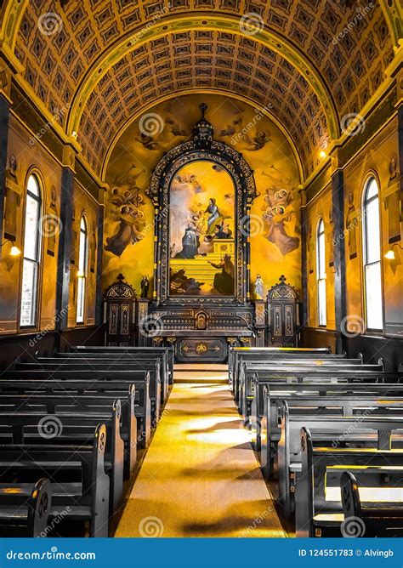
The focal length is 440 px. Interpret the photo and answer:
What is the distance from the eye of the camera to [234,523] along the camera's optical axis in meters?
4.36

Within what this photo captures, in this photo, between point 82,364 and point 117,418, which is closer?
point 117,418

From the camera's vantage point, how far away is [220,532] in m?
4.15

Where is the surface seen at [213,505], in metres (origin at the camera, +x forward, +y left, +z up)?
(4.77, -0.13, -2.39)

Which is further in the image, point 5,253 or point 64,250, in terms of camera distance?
point 64,250

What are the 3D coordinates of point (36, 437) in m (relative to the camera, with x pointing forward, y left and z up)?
(5.00, 1.86, -1.73)

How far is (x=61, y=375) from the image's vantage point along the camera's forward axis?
7.68 meters

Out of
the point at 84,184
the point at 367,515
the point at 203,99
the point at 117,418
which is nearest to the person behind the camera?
the point at 367,515

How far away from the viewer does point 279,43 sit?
14805mm

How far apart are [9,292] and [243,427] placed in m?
5.90

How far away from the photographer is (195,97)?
19.7 m

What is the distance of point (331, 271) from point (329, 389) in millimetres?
8910

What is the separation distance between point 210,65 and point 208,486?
16908mm

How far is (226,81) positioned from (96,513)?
18557 millimetres

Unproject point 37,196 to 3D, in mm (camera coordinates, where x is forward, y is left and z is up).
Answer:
(12070, 4457, 2373)

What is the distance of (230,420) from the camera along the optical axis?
340 inches

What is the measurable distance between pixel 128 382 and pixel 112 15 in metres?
12.0

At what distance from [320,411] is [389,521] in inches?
109

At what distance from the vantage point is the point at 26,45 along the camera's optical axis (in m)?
10.9

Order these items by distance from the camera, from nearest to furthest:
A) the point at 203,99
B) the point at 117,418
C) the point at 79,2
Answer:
the point at 117,418 → the point at 79,2 → the point at 203,99

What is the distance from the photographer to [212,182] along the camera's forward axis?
1948 centimetres

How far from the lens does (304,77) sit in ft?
49.0

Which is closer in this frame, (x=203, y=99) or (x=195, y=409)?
(x=195, y=409)
